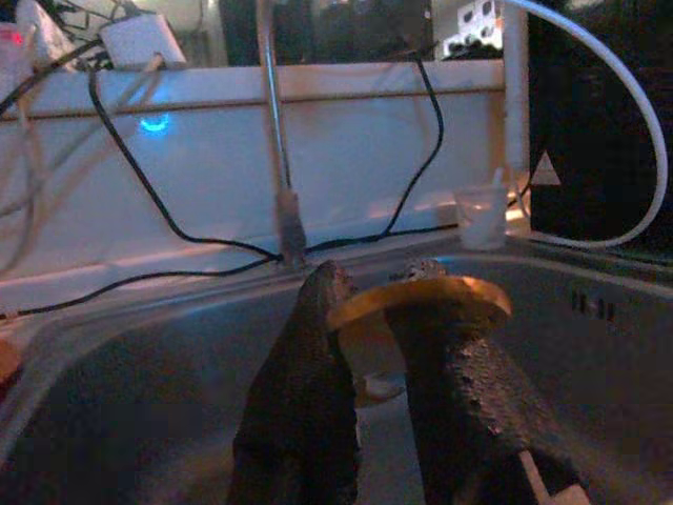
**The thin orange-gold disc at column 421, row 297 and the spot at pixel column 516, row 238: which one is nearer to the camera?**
Going with the thin orange-gold disc at column 421, row 297.

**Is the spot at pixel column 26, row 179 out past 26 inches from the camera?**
no

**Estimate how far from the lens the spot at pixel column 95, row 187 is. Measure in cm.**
Roughly 44.2 centimeters.

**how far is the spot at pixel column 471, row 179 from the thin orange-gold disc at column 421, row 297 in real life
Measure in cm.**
My estimate is 60.3 centimeters.

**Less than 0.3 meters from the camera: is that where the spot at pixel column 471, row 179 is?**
no

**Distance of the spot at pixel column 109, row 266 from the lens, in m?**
It's roughly 0.472 meters from the lens.

